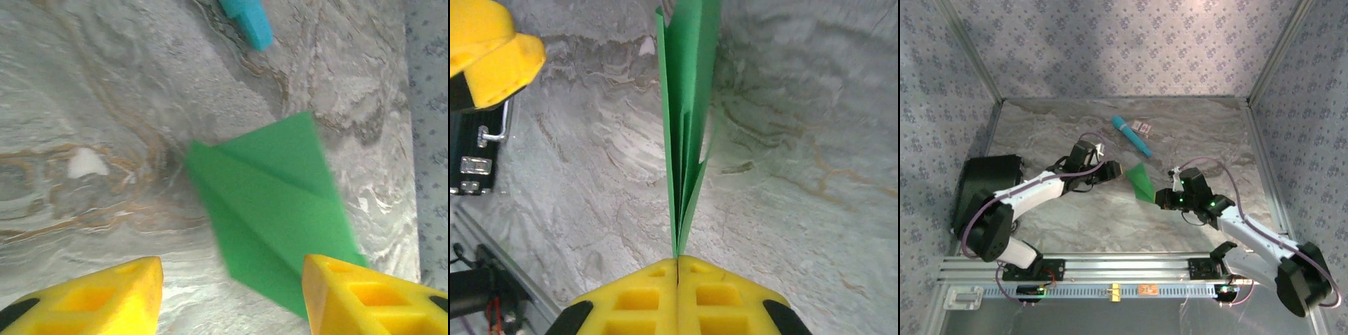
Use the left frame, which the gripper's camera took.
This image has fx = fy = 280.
Do I correct left or right to get aligned with the plane seen at (x=273, y=202)? right
how far forward along the approach axis is the plane seen at (x=273, y=202) relative to the finger tips
Measure in cm. Just the number. 7.4
